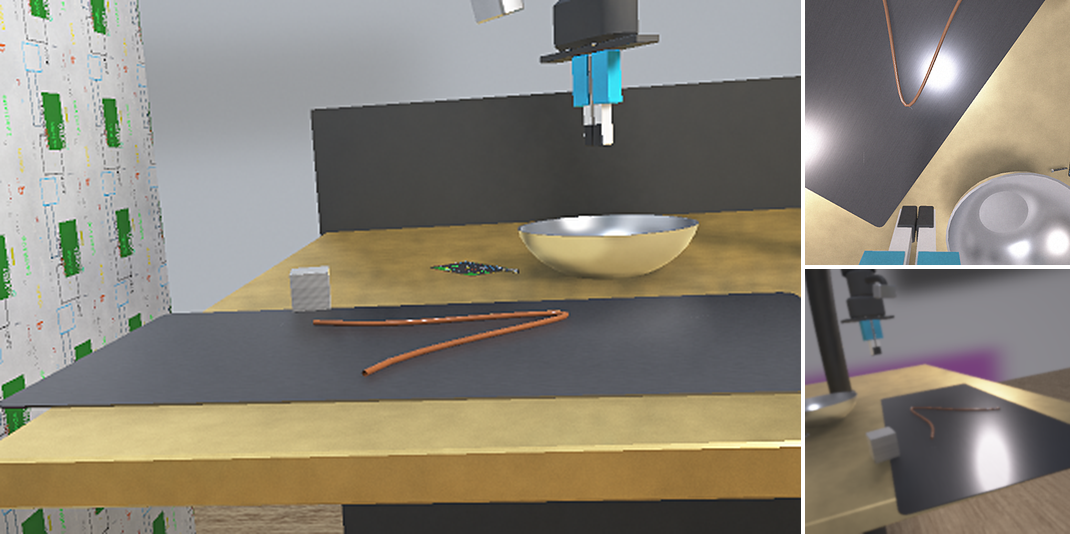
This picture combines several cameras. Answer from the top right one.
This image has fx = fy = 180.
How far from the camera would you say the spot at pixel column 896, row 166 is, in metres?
0.257 metres
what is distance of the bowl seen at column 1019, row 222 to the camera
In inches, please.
10.9 inches
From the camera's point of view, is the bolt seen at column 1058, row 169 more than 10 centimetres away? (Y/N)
Y
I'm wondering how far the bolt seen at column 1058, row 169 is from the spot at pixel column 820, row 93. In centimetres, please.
34.4 centimetres
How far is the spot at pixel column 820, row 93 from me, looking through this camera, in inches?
9.1 inches
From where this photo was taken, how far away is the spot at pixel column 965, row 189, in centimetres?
26.8 centimetres
